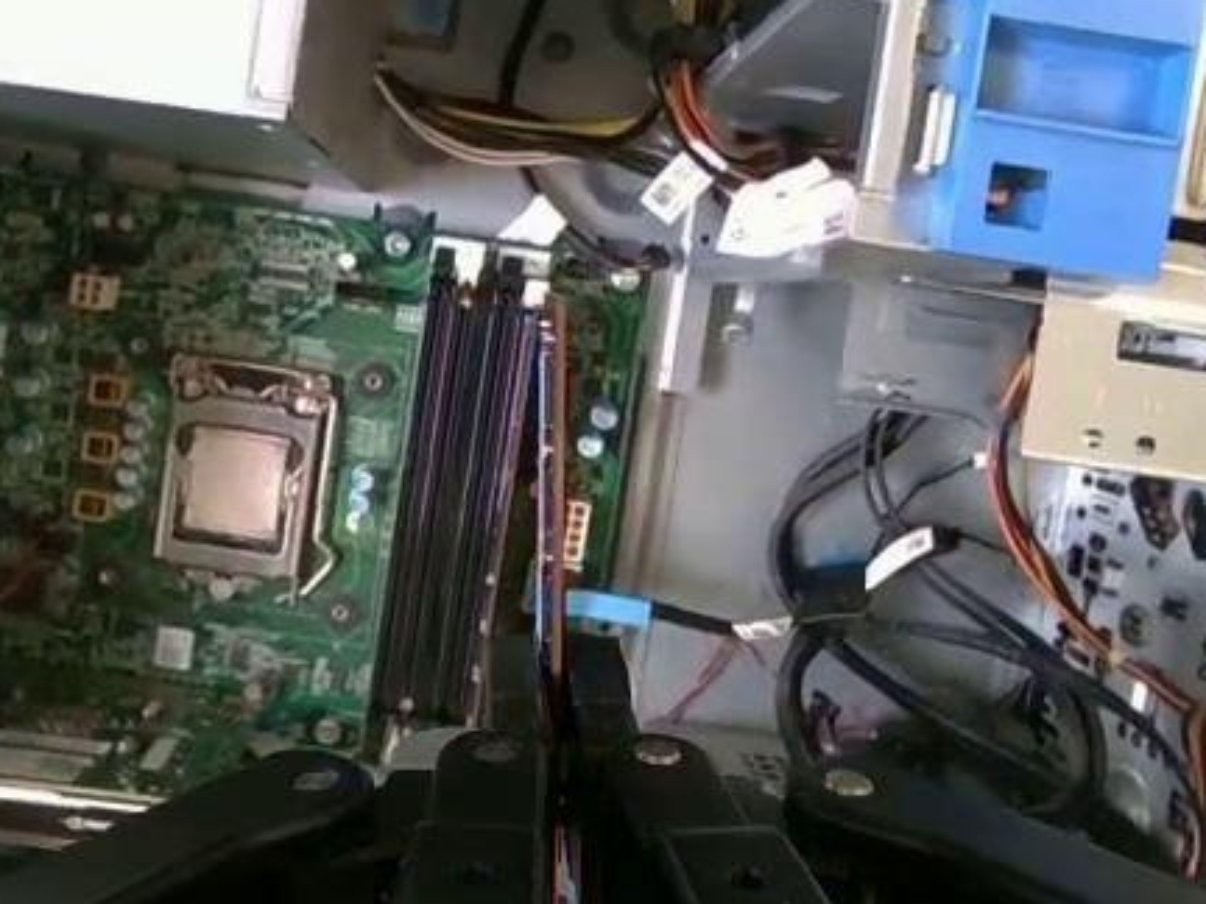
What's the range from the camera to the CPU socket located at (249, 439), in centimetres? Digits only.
35
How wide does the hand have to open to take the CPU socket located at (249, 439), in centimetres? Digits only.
5
